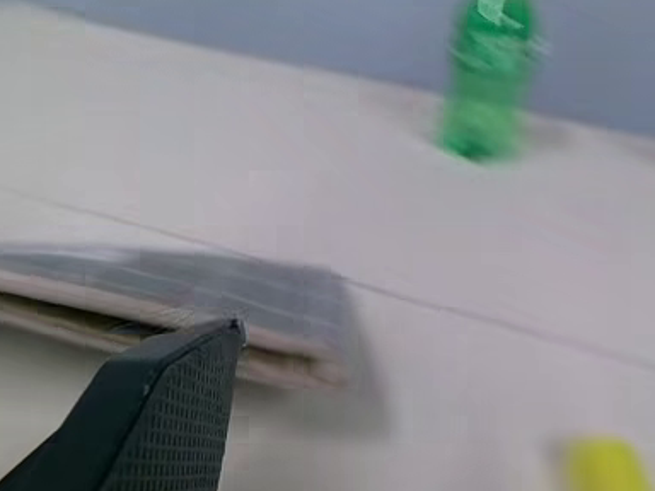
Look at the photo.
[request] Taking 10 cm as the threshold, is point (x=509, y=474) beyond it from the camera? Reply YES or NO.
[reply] YES
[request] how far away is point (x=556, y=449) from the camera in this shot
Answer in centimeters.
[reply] 24.0 cm
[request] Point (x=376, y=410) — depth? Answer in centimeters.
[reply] 26.1 cm
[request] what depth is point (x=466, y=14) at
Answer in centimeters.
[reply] 51.8 cm
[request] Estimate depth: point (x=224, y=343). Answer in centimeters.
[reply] 9.6 cm
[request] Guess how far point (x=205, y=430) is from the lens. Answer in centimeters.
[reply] 8.6 cm
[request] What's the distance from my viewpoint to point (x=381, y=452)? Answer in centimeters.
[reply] 23.8 cm
